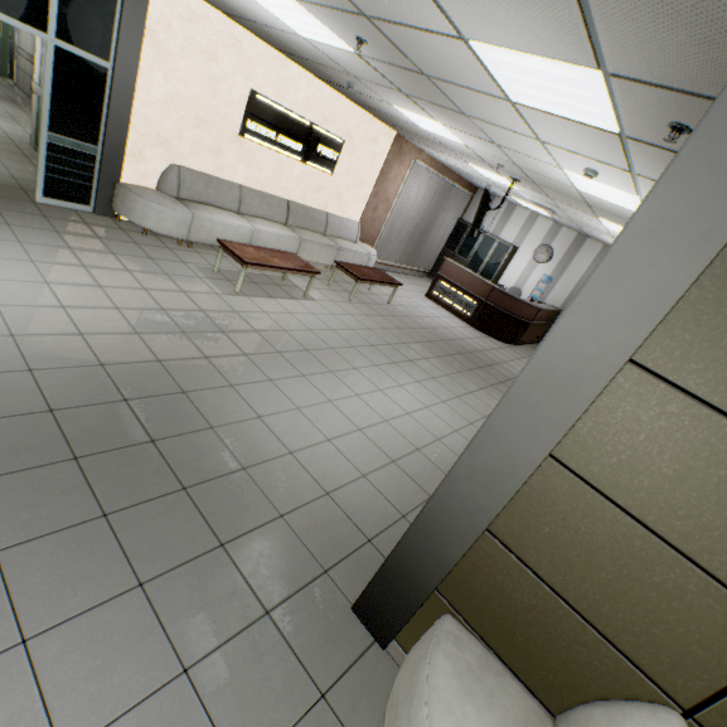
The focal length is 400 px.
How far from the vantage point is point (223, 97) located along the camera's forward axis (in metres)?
6.66

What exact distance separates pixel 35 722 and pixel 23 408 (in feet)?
6.34

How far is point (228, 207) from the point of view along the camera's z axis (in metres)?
7.49

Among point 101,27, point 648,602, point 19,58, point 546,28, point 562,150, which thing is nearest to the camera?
point 648,602

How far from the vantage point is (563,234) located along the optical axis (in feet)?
41.0

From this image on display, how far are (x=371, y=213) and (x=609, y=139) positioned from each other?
795 cm

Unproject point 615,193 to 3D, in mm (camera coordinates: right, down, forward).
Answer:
(3102, -2091, 5138)

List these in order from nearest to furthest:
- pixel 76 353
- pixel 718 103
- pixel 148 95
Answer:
1. pixel 718 103
2. pixel 76 353
3. pixel 148 95

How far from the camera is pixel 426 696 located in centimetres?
170

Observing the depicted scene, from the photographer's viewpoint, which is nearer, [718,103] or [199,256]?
[718,103]

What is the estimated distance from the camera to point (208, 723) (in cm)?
174

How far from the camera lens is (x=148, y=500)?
2527 mm

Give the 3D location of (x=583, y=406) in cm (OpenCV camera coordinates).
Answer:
(89, 18, 165)

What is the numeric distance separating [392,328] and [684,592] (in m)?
6.55

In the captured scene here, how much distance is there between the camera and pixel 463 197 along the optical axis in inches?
525

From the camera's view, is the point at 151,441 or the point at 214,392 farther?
the point at 214,392

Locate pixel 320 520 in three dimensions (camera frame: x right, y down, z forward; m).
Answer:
(-0.33, 1.19, 3.01)

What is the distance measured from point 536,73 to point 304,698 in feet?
13.3

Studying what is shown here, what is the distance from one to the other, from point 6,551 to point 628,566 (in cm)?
288

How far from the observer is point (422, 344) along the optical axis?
780 centimetres

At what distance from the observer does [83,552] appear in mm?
2105

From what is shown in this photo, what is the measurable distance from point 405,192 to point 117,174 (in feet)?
23.6

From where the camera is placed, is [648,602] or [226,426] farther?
[226,426]
